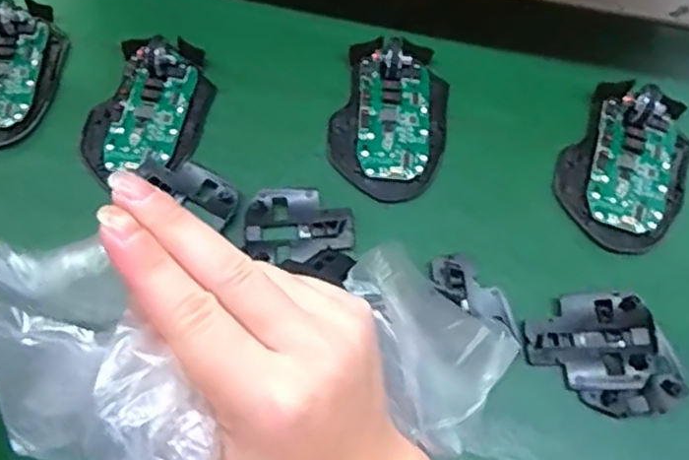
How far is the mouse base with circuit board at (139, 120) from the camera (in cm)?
43.5
